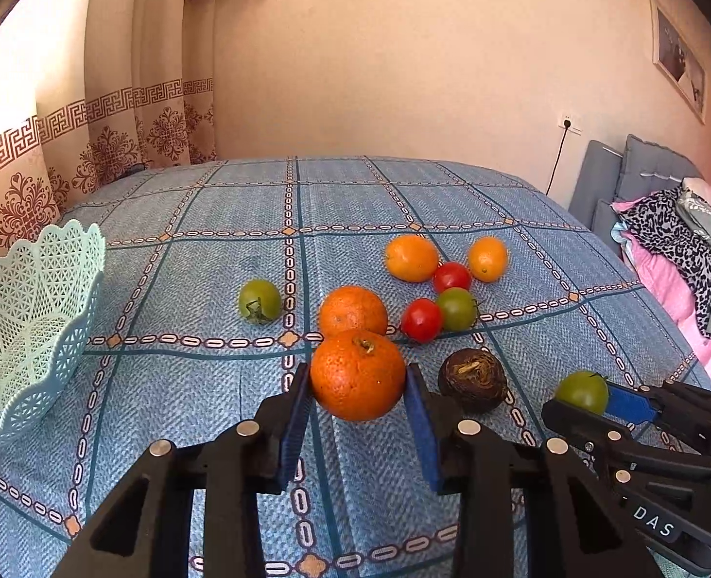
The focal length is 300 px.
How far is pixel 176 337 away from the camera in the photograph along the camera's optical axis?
0.166 m

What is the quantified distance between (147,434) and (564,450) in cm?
18.1

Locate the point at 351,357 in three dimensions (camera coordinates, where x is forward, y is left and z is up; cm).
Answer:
(10.7, 0.2, -2.5)

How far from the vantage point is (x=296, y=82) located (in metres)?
0.872

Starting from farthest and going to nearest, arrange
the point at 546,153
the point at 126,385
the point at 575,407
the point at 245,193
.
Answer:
1. the point at 546,153
2. the point at 245,193
3. the point at 126,385
4. the point at 575,407

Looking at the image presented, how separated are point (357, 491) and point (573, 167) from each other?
1.662 meters

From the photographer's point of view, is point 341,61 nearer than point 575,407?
No

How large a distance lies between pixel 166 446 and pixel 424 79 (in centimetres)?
122.1

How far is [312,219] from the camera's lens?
0.963 feet

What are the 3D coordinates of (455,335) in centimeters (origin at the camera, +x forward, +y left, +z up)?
(19.4, -6.8, -3.1)

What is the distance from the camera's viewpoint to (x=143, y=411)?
12.4cm

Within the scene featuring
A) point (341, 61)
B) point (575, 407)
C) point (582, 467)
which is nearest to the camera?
point (582, 467)

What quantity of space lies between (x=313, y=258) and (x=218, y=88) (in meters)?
1.027

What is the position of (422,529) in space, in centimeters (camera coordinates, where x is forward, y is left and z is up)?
(10.0, -3.0, -10.8)

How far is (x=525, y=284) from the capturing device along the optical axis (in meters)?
0.240

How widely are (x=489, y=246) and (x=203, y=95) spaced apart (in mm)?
1066

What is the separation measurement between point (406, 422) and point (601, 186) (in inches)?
61.31

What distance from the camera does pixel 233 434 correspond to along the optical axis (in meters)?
0.074

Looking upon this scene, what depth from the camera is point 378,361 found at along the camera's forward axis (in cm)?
10.8

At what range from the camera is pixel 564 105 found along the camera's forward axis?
93.9cm

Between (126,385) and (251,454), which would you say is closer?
(251,454)

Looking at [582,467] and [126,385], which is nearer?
[582,467]

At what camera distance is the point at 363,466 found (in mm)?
124
